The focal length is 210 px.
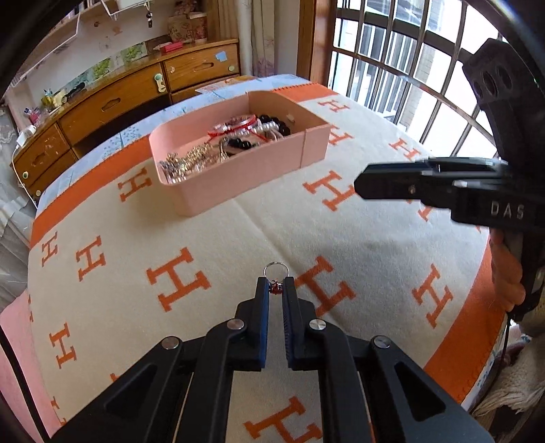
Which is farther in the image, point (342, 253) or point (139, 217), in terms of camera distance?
point (139, 217)

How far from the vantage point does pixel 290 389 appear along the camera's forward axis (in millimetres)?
117

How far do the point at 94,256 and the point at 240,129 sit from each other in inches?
8.38

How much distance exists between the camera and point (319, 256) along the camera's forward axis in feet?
0.56

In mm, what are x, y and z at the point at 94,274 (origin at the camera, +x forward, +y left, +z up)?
(157, 184, -45)

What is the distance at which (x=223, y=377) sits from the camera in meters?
0.05

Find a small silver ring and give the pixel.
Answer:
(276, 271)

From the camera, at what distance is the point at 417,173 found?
95 mm

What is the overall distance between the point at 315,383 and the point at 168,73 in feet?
3.25

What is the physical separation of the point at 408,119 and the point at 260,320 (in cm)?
195.8

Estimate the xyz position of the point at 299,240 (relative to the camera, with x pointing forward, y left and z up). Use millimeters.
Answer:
(179, -24, -8)

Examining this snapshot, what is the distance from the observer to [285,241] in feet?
0.59

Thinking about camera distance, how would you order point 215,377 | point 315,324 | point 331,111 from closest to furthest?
point 215,377
point 315,324
point 331,111

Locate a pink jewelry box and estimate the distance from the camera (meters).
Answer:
[238,177], 0.188 meters

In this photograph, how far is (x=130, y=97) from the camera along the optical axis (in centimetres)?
57.3

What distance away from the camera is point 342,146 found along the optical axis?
0.25 m

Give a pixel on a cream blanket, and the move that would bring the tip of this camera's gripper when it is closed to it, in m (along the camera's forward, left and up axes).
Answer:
(358, 238), offset (0.049, -0.079, 0.028)

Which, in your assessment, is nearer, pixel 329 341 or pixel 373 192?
pixel 329 341

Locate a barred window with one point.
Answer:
(408,85)

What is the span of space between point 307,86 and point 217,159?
0.32 metres

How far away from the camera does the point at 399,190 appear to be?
10.7 centimetres
